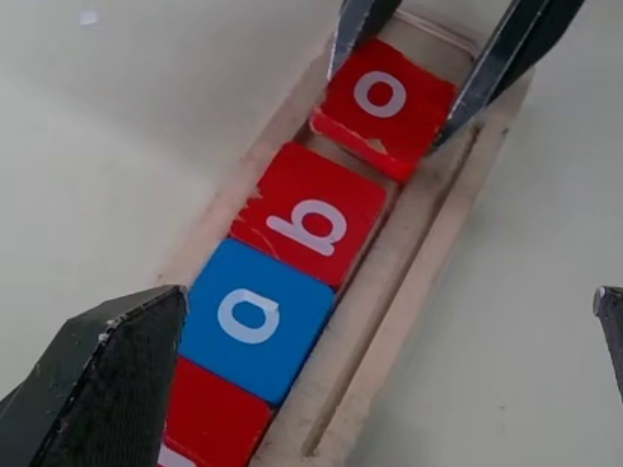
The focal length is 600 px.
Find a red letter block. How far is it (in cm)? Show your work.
Position in the image: (384, 109)
Endpoints: (335, 78), (433, 138)
Apparent size = sqrt((433 - 335)^2 + (138 - 78)^2) = 115 px
Real size ≈ 3.1 cm
Distance from the camera = focal length * real size / apparent size = 600 * 3.1 / 115 = 16.2 cm
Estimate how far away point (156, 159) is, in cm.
15.9
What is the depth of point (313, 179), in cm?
15.0
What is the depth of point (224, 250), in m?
0.14
